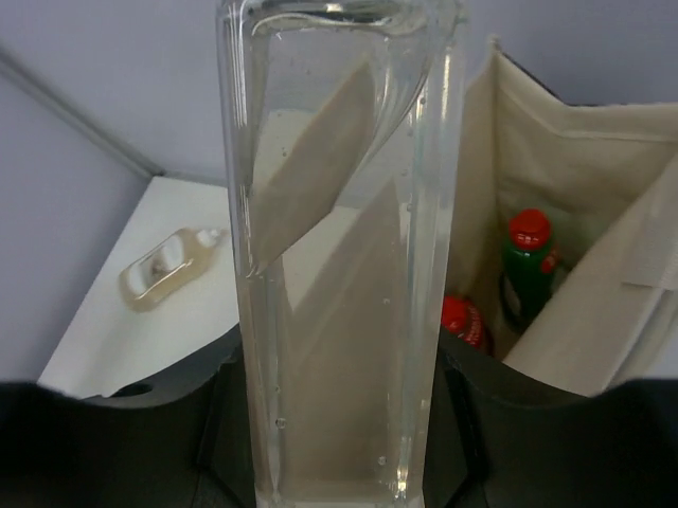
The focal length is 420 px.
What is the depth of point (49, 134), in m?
0.712
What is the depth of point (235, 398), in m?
0.092
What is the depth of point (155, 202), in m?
0.806
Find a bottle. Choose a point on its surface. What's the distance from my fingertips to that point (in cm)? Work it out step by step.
Where the fingertips would meet: at (338, 312), depth ≈ 14.9 cm
Bottle: at (184, 256), depth ≈ 65.7 cm
Ahead = object depth - fingertip depth = 65.7 - 14.9 = 50.8 cm
Right of the fingertips ≈ -24.9 cm
Down from the fingertips ≈ -2.2 cm
Distance = √(ahead² + right² + down²) = √(50.8² + (-24.9)² + (-2.2)²) = 56.6 cm
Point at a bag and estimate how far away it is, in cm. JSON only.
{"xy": [585, 164], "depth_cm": 27.4}
